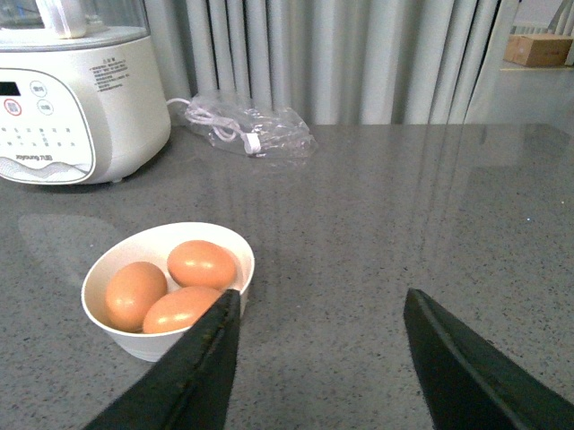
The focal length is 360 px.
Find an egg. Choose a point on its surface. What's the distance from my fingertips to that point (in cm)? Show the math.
Where the fingertips would meet: pixel (315, 299), depth ≈ 10.0 cm
Egg: pixel (198, 263), depth ≈ 27.2 cm
Forward = object depth − fingertip depth = 27.2 − 10.0 = 17.2 cm
Right of the fingertips ≈ -7.6 cm
Down from the fingertips ≈ 1.1 cm
Distance = √(forward² + right² + down²) = √(17.2² + (-7.6)² + 1.1²) = 18.8 cm
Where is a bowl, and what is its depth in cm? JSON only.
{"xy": [150, 245], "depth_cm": 29.2}
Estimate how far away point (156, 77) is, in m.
0.490
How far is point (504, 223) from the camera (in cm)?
37.9
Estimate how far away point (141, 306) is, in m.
0.241
